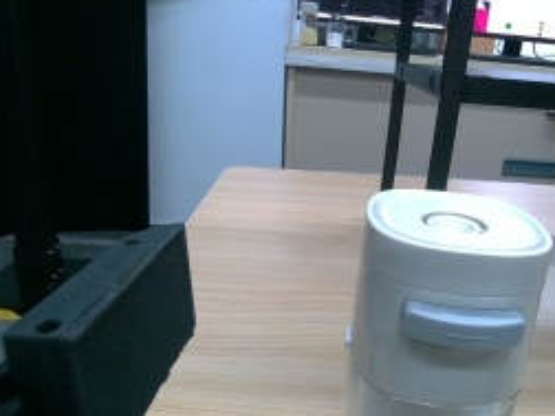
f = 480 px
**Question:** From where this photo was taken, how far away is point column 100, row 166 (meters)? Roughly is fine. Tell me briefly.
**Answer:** From the viewpoint of this photo, point column 100, row 166 is 1.59 meters away.

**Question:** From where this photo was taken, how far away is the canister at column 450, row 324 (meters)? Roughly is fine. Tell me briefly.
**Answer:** From the viewpoint of this photo, the canister at column 450, row 324 is 0.12 meters away.

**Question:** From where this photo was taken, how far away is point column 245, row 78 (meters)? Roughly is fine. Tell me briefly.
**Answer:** From the viewpoint of this photo, point column 245, row 78 is 1.67 meters away.

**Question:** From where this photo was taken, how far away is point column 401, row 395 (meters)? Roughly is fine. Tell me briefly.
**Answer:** From the viewpoint of this photo, point column 401, row 395 is 0.14 meters away.

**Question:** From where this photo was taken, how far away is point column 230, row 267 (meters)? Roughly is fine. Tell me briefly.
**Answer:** From the viewpoint of this photo, point column 230, row 267 is 0.37 meters away.

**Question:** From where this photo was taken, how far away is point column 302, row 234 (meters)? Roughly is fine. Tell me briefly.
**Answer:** From the viewpoint of this photo, point column 302, row 234 is 0.43 meters away.

